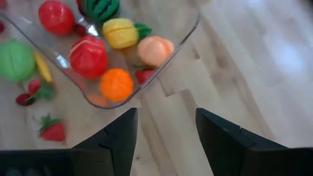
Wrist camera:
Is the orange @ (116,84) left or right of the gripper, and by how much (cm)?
Left: 7 cm.

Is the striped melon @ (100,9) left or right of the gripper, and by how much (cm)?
Left: 10 cm.

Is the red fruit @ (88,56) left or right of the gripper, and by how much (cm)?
Left: 11 cm.

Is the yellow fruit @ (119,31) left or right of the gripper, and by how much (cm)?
Left: 7 cm.

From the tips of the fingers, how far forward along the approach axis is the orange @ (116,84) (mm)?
126 mm.

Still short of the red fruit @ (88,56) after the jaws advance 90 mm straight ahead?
Yes.

